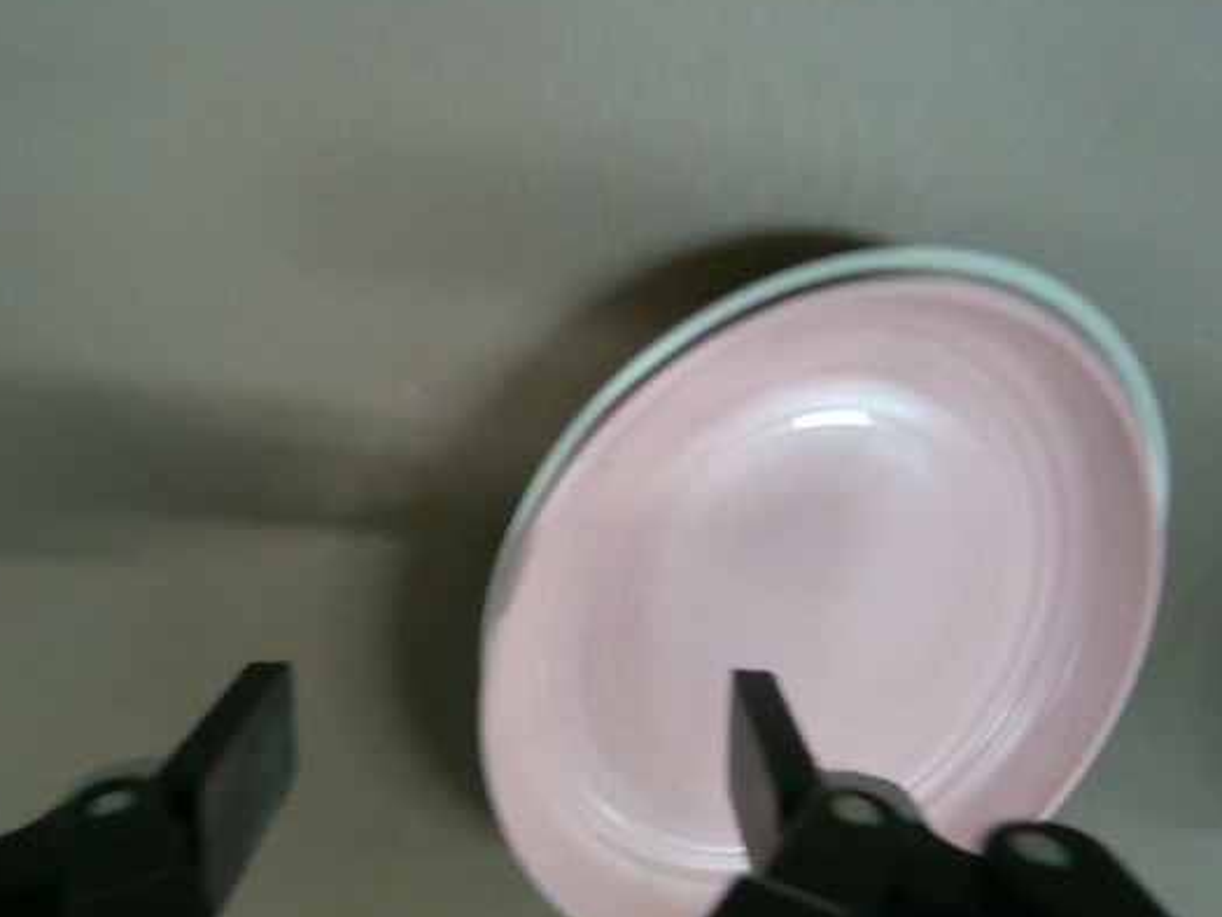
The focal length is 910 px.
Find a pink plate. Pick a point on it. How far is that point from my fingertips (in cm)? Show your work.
Where the fingertips would meet: at (510, 732), depth ≈ 16.4 cm
Pink plate: at (840, 568), depth ≈ 23.3 cm
Forward = object depth − fingertip depth = 23.3 − 16.4 = 6.9 cm
Right of the fingertips ≈ 8.1 cm
Down from the fingertips ≈ -1.6 cm
Straight-line distance = √(forward² + right² + down²) = √(6.9² + 8.1² + (-1.6)²) = 10.8 cm
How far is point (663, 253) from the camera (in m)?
0.212
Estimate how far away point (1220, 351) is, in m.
0.264
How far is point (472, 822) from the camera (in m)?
0.261
